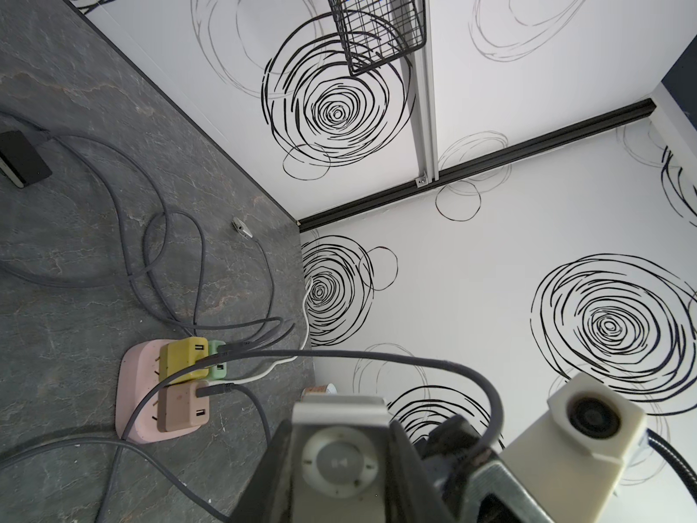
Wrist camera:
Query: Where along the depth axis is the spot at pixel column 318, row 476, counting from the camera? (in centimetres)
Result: 7.6 centimetres
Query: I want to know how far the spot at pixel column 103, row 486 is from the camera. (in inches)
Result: 10.2 inches
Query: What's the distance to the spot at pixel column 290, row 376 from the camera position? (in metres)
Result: 0.629 metres
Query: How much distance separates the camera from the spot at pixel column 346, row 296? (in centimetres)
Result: 84.4 centimetres
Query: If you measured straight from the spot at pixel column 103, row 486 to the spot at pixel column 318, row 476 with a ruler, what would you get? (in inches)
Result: 12.5 inches
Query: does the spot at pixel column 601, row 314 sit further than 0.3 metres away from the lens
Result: Yes
